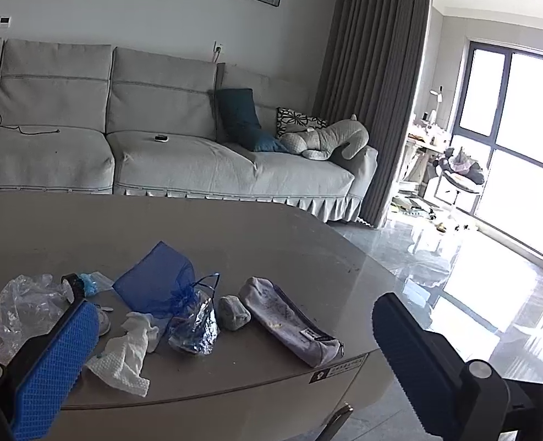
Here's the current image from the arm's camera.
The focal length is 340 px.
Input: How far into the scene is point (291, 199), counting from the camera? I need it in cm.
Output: It's 202.0 centimetres away.
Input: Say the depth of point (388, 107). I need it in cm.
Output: Estimated at 236.7 centimetres.
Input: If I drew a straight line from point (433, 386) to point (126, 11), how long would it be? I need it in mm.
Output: Somewhere around 2534 millimetres.
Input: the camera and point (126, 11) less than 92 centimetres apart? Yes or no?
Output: No.
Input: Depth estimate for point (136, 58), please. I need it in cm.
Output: The camera is 189.3 centimetres from point (136, 58).
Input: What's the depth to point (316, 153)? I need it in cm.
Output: It's roughly 222.8 centimetres from the lens.
